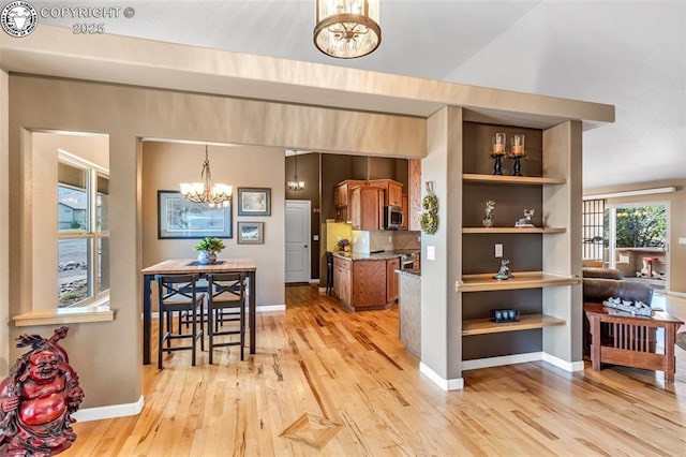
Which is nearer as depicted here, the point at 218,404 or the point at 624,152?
the point at 218,404

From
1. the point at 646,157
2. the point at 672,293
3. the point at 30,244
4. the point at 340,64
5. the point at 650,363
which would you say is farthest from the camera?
the point at 672,293

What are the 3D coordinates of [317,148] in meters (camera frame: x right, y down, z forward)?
(-0.22, -0.70, 2.89)

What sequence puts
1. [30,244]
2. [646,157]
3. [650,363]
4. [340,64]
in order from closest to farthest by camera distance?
[30,244]
[650,363]
[340,64]
[646,157]

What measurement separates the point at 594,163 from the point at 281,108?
7135 millimetres

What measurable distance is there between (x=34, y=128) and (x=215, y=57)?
4.51ft

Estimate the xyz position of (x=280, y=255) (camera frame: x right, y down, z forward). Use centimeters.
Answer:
(-107, 46, 563)

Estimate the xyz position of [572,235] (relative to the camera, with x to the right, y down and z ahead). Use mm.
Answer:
(2294, 70, 3303)

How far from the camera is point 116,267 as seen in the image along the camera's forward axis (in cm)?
246

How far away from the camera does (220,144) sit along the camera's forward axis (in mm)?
2727

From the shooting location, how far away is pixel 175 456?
6.63ft

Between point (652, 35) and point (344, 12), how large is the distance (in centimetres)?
365

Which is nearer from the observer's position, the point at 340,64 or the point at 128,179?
the point at 128,179

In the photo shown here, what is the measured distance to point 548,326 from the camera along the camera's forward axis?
3.29 m

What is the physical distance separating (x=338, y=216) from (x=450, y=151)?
5.04m

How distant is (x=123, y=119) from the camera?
247 centimetres

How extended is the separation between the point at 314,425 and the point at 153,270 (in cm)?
232

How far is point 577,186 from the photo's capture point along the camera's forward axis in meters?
3.31

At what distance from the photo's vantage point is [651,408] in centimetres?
255

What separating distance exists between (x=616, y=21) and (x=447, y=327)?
3332mm

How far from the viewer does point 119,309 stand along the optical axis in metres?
2.46

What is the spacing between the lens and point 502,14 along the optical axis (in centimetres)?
312

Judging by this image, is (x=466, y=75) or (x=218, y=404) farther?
(x=466, y=75)
